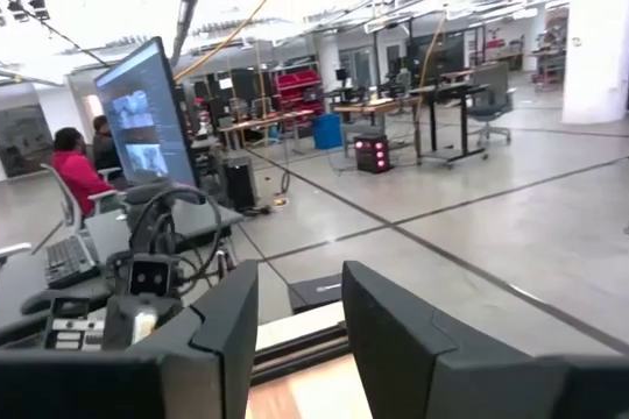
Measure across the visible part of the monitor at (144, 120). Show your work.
Real size ~ 34.7 cm
Edge pixels: (127, 57), (160, 175)
Apparent size = sqrt((160 - 127)**2 + (175 - 57)**2) = 123 px
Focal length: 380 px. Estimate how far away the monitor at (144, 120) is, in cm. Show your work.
Depth = focal length * real size / apparent size = 380 * 34.7 / 123 = 107.2 cm
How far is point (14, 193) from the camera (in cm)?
543.0
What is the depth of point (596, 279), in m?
2.26
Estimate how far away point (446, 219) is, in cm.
340.6
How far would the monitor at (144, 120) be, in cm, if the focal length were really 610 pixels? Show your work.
Depth = focal length * real size / apparent size = 610 * 34.7 / 123 = 172.1 cm
